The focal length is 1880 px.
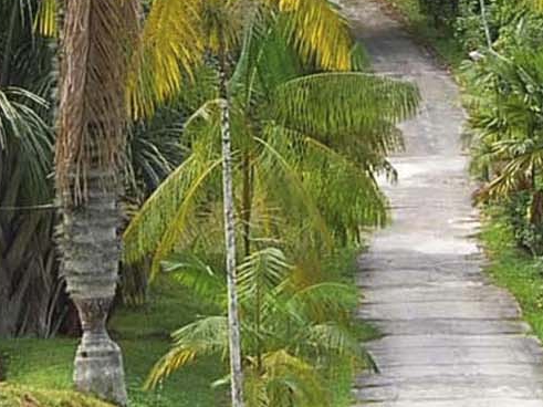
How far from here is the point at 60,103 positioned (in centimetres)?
1440

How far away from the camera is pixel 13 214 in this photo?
1102 inches

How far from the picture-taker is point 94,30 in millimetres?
14252

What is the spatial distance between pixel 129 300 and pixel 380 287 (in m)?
7.55

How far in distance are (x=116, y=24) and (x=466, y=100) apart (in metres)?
32.9

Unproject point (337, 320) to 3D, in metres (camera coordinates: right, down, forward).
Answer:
(0.99, 1.75, 28.17)

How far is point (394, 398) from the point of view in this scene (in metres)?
28.6

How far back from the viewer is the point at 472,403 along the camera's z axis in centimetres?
2807

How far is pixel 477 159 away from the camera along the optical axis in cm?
4045

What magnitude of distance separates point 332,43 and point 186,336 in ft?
11.9

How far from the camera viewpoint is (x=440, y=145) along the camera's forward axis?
5188 cm

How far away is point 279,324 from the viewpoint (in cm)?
2240

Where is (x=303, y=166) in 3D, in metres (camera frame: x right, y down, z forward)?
(0.43, -0.50, 25.21)

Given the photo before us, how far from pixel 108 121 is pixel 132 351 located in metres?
14.8

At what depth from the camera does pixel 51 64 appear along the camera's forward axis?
2592 centimetres

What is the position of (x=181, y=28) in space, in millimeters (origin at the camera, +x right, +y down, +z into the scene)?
(-907, -1776, 19045)
